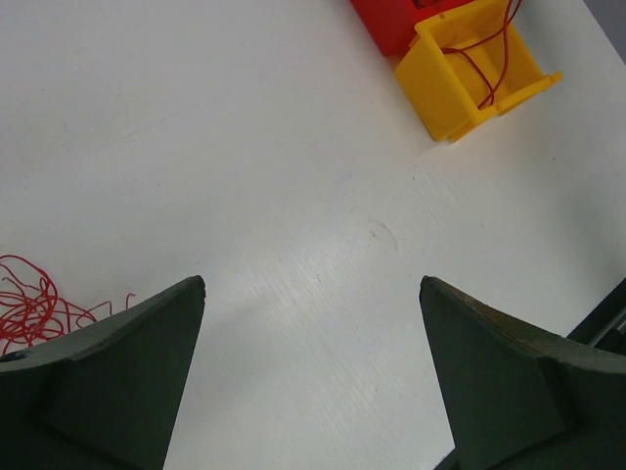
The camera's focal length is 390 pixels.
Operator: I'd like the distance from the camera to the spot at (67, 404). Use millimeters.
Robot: around 67 mm
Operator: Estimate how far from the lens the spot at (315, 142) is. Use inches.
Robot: around 16.3 in
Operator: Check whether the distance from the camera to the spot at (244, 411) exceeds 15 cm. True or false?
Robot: true
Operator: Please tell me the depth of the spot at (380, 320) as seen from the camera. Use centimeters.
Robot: around 39.8 cm
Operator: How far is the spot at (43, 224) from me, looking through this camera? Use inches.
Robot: around 13.1 in
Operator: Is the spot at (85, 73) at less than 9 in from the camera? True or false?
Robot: false
